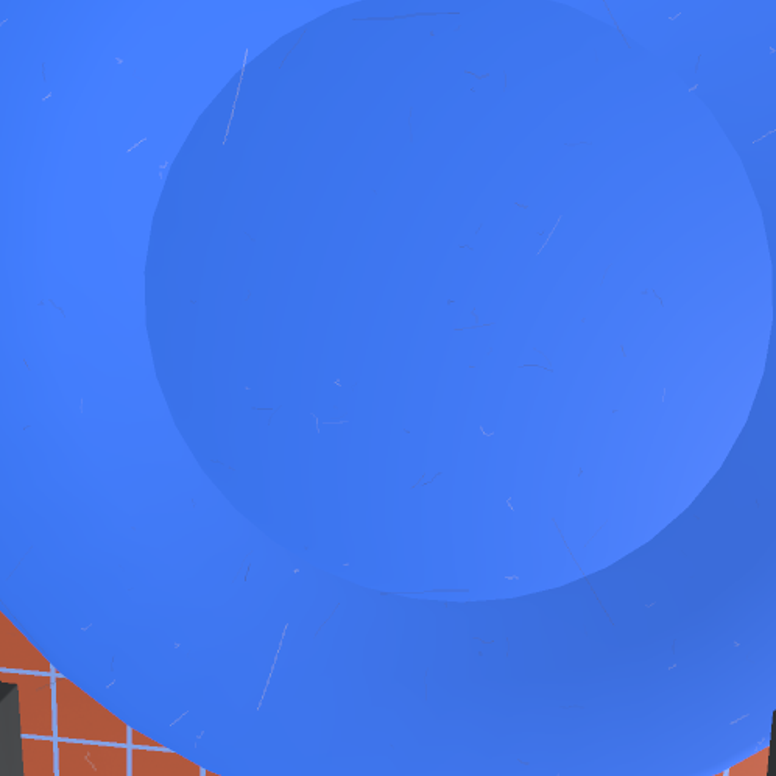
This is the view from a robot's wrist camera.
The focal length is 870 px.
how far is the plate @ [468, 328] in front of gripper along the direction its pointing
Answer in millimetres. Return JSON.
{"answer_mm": 123}
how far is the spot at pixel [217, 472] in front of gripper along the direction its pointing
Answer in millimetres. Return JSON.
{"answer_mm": 127}
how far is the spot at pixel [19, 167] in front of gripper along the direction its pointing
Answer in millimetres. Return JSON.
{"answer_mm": 112}
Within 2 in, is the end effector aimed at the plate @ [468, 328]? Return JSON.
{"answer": true}
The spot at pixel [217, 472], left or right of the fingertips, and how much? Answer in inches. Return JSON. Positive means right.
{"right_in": -2.3}
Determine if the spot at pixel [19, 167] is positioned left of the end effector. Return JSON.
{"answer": true}
